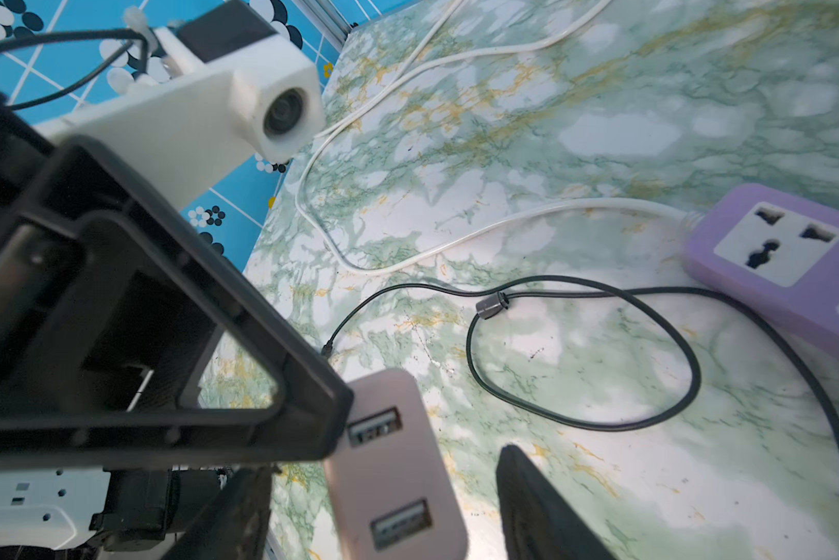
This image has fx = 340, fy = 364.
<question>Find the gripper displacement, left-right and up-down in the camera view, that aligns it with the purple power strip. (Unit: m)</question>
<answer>right 0.200, up 0.020</answer>
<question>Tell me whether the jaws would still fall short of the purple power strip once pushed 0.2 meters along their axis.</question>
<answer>Nope.</answer>
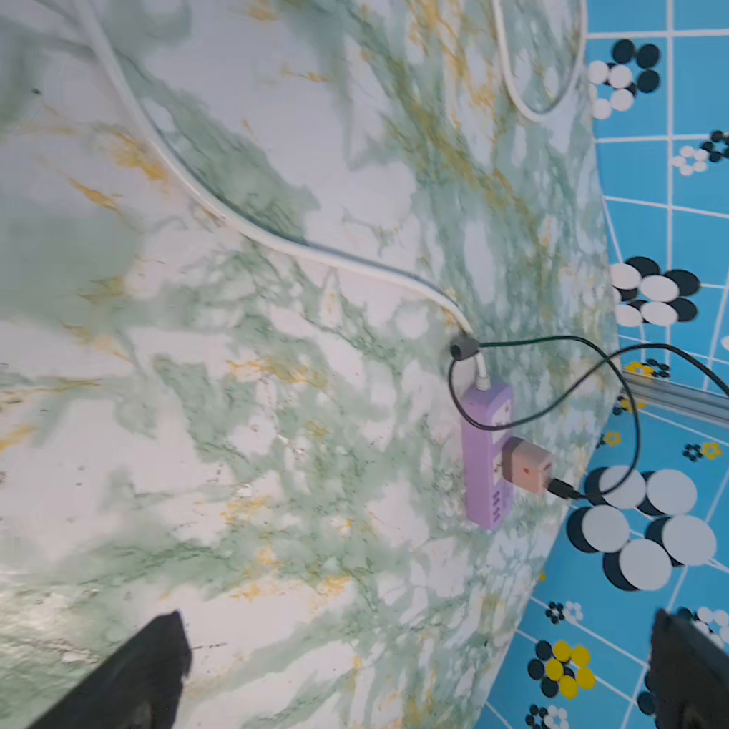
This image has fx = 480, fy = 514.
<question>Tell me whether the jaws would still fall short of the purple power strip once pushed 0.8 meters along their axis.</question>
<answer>Nope.</answer>
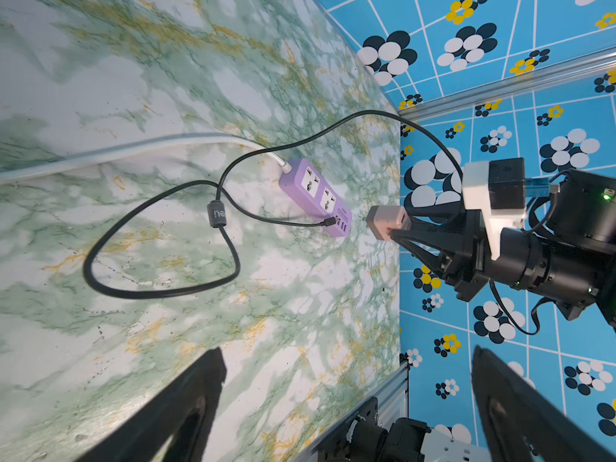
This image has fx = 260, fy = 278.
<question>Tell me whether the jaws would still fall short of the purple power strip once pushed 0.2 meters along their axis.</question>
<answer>Yep.</answer>
